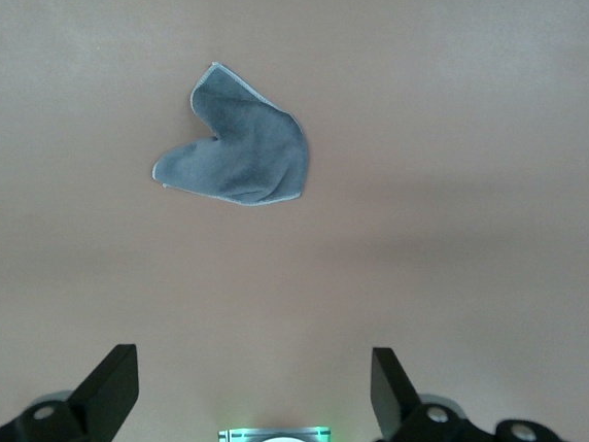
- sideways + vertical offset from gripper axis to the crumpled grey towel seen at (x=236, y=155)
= 0.051 m to the left / 0.089 m up
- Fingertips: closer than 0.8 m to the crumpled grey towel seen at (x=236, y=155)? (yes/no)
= yes
